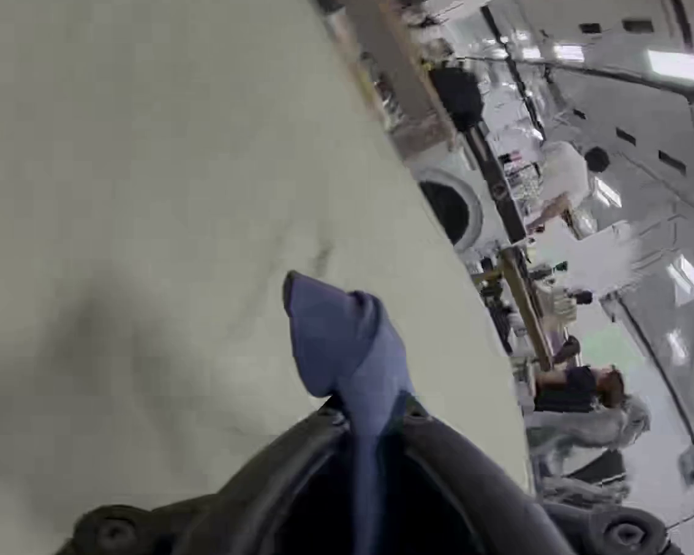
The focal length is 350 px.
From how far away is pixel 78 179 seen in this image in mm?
143

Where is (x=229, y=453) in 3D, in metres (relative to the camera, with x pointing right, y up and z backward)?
(-0.068, -0.102, -0.179)

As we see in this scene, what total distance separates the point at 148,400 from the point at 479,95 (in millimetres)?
1333

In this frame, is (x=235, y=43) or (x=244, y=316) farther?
(x=235, y=43)

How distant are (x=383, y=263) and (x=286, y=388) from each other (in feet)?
0.95

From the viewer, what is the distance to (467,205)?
1395 mm

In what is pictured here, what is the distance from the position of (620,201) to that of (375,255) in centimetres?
810.6

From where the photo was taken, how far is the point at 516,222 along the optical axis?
54.95 inches

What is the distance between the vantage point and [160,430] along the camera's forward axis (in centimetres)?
15.1

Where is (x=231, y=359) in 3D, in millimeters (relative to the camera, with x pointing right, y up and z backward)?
(-72, -52, -207)

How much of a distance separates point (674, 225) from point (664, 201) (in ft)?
1.81

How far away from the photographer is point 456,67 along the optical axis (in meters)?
1.10

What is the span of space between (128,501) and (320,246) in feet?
0.91

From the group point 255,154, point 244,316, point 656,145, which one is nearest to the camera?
point 244,316

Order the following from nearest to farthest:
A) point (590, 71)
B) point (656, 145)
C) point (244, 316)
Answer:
point (244, 316) < point (590, 71) < point (656, 145)

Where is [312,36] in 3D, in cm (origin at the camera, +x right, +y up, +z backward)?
(-8.3, 51.9, -63.4)

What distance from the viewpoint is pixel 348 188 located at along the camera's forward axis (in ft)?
1.57

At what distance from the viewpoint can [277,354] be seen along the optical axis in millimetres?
244

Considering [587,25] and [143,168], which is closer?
[143,168]

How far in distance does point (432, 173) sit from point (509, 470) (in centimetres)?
109.3

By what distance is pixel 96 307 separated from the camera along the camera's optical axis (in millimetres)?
141

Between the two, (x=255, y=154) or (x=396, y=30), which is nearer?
(x=255, y=154)

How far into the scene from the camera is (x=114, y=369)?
14.1 cm
